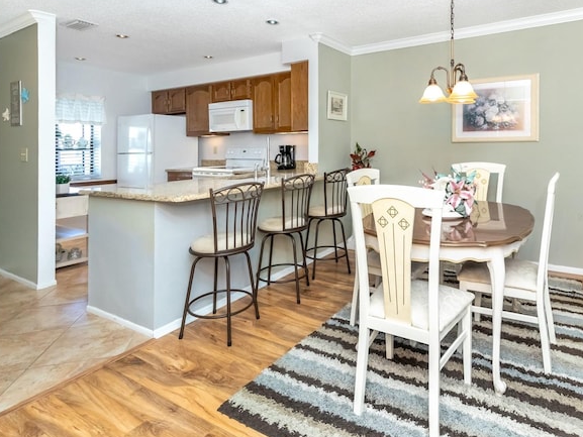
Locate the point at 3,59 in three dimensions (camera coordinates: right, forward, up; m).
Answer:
(-2.65, 3.84, 1.47)

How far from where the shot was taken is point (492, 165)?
349cm

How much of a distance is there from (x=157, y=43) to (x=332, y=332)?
3.60 m

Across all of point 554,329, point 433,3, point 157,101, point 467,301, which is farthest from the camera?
point 157,101

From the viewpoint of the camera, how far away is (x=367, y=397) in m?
1.97

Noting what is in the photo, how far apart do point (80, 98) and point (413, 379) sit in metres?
5.36

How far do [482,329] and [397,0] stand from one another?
2.52 meters

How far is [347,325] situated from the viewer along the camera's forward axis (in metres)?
2.76

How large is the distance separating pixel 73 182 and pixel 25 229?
1939mm

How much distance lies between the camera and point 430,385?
168cm

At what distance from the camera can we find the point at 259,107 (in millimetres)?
5079

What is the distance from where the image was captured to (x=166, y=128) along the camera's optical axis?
18.9 ft

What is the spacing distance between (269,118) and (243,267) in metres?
2.27

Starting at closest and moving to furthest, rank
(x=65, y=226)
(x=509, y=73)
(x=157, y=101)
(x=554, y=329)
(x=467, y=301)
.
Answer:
(x=467, y=301), (x=554, y=329), (x=509, y=73), (x=65, y=226), (x=157, y=101)

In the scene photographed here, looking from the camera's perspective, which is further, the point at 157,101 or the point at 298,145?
the point at 157,101

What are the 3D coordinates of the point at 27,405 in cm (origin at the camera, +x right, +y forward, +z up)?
(-122, 194, -87)

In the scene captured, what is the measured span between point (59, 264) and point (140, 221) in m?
2.05

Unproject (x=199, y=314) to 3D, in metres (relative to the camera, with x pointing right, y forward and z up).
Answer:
(-0.66, 2.98, -0.69)

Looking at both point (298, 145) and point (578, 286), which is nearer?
point (578, 286)

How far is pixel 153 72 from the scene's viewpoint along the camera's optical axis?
19.6 feet

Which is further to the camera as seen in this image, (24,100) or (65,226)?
(65,226)

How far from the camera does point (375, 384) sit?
208 cm

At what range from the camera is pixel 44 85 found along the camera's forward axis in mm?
3496
